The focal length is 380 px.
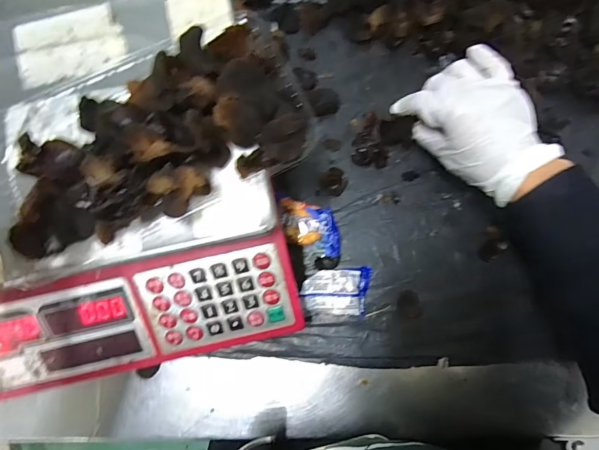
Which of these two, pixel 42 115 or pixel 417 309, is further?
pixel 417 309

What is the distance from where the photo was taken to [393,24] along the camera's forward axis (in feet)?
1.33

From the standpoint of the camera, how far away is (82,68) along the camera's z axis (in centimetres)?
31.2

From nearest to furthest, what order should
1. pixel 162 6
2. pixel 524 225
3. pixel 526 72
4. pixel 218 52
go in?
pixel 218 52, pixel 162 6, pixel 524 225, pixel 526 72

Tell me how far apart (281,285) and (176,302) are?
8.9 cm

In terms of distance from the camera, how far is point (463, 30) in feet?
1.30

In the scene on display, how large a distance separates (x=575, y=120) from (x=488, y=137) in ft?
0.56

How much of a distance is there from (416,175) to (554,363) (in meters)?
0.22

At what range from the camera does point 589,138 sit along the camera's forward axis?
15.48 inches

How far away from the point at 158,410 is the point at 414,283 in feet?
0.92

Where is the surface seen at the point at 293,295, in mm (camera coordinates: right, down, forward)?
(-5, 61, 327)

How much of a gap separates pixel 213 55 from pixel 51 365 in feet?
0.96

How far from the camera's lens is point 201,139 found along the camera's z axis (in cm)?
25.8

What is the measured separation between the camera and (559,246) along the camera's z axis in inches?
13.08

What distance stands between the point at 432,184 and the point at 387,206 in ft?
0.17

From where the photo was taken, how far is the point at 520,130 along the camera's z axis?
310 millimetres

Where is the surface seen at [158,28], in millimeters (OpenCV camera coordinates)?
(-116, -162, 319)

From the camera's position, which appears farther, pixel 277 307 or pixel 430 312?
pixel 430 312

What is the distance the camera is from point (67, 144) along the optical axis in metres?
0.29

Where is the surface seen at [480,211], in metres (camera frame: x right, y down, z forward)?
(0.183, -0.013, 0.379)

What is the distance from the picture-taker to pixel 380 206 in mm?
392

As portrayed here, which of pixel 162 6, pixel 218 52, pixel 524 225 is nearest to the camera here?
pixel 218 52
